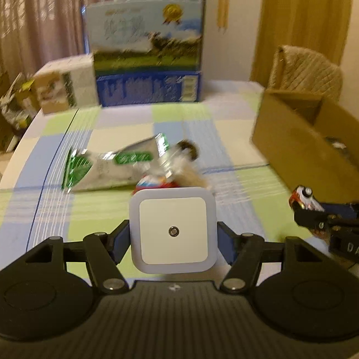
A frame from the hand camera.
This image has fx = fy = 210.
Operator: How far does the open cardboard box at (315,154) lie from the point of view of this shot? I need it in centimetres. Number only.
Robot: 26.2
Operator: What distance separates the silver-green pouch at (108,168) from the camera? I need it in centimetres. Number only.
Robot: 31.7
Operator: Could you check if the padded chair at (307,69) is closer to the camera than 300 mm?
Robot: no
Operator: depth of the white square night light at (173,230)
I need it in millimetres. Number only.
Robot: 136
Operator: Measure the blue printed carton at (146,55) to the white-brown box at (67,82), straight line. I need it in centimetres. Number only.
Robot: 22.6
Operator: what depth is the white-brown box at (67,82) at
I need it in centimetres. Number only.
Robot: 44.9
